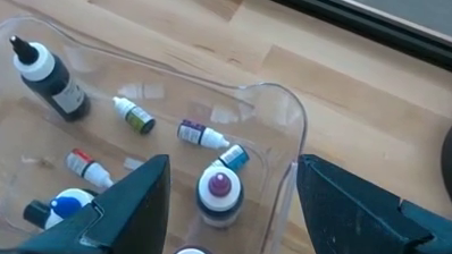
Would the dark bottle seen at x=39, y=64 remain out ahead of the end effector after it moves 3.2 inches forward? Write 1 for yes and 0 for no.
1
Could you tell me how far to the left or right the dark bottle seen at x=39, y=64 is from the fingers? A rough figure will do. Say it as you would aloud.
left: six inches
